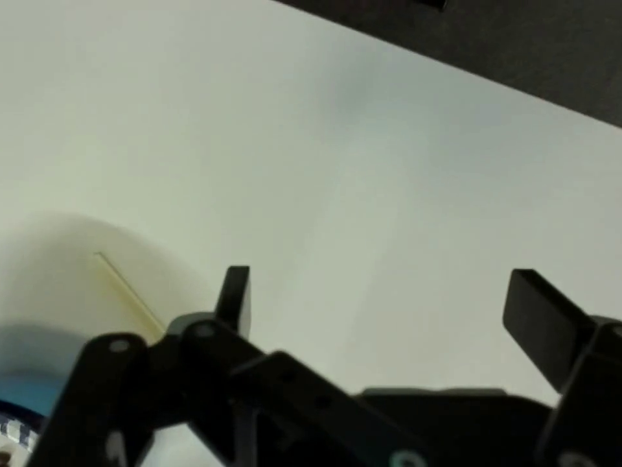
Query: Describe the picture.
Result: A black open gripper is seen over a mostly bare white surface, with a thin pale stick-like object and part of a blue item at the lower left and a dark floor at the upper right.
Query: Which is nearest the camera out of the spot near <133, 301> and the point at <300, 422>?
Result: point at <300, 422>
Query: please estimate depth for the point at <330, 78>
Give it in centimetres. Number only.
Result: 30.7
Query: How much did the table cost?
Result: Can't tell from the photo.
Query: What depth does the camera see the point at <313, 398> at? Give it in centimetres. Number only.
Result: 8.5
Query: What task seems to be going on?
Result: Unclear; perhaps reaching for something on the table.
